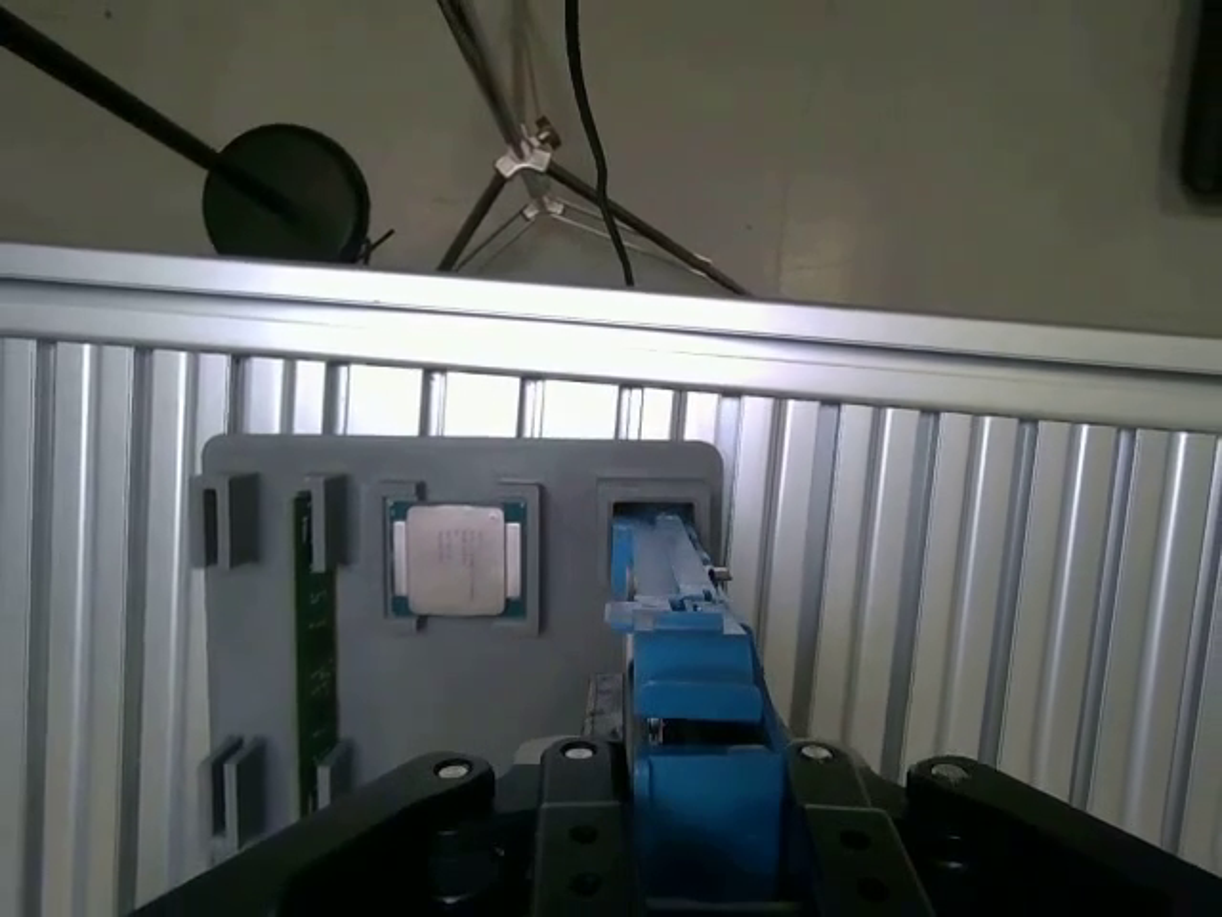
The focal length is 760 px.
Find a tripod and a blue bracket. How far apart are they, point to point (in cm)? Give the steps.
Tripod: at (527, 161), depth ≈ 73.7 cm
Blue bracket: at (707, 736), depth ≈ 12.2 cm
Difference across the image ≈ 35.7 cm
Depth difference = 73.7 - 12.2 = 61.5 cm
Straight-line distance = sqrt(difference across the image^2 + depth difference^2) = sqrt(35.7^2 + 61.5^2) = 71.1 cm
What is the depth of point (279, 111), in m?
1.093
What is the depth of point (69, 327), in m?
0.303
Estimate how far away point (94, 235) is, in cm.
110.3
